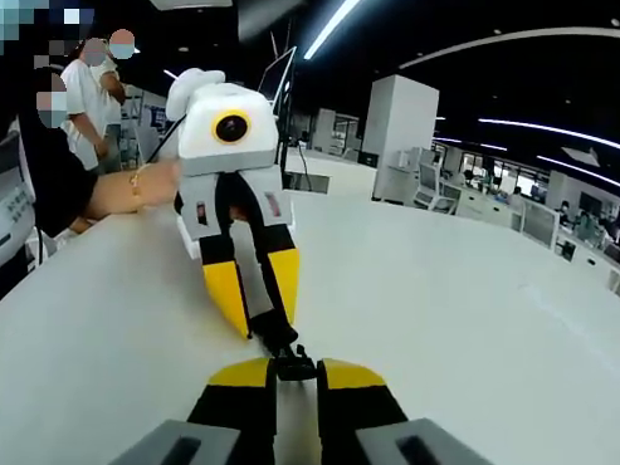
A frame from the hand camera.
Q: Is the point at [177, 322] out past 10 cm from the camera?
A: Yes
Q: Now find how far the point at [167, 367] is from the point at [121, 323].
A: 5.8 cm
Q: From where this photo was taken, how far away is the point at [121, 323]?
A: 15.0 cm
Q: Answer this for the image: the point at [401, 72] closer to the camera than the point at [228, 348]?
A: No
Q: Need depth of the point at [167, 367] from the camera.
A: 13.2 cm
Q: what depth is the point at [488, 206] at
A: 208.4 cm
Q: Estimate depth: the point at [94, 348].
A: 12.0 cm
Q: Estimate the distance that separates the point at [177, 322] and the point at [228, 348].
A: 4.7 cm
